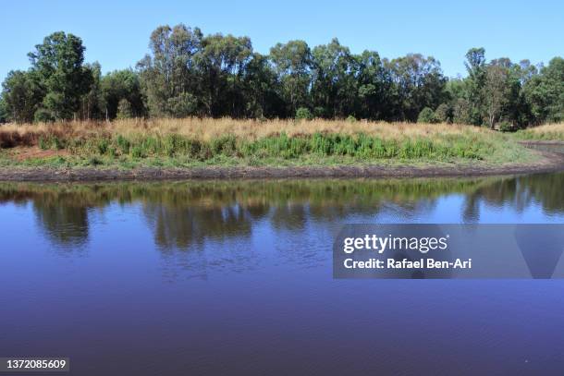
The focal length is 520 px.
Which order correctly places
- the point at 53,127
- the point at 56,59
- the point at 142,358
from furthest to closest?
the point at 56,59 → the point at 53,127 → the point at 142,358

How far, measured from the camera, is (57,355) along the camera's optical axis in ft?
18.9

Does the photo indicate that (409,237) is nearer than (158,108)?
Yes

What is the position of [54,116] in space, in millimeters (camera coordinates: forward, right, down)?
(44631, -19543, -6105)

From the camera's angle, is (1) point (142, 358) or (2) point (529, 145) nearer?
(1) point (142, 358)

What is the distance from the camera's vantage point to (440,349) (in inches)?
235

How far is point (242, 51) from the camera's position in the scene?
4964cm

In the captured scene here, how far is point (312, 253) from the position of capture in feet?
31.5

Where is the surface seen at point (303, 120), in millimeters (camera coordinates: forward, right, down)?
(28581, 1194, -3707)

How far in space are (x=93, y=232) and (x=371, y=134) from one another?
18413mm

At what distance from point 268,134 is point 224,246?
15.9m

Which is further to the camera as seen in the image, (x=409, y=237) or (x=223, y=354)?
(x=409, y=237)

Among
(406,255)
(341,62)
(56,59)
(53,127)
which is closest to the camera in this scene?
(406,255)

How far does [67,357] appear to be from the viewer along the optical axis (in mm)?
5721

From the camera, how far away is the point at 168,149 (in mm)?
23564

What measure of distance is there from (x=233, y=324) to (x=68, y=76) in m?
40.7

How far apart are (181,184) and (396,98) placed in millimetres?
46474

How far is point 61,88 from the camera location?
42.4m

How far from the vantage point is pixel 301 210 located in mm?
14062

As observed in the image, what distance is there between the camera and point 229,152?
2405 cm

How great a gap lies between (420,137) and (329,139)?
5.46 m

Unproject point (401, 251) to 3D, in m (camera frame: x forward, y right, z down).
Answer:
(9.80, 2.25, 1.20)

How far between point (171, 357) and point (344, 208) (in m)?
9.12
